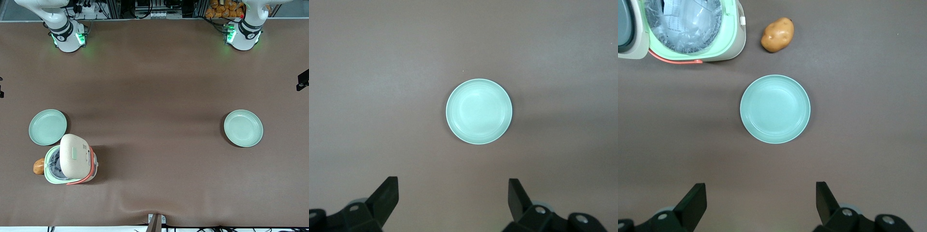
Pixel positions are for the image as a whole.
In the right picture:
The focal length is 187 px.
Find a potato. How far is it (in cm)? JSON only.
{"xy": [777, 35], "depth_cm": 45.1}
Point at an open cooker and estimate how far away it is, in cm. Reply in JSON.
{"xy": [695, 29], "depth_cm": 34.7}
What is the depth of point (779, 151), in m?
0.57
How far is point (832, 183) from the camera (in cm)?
59.2
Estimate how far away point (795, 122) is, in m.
0.54
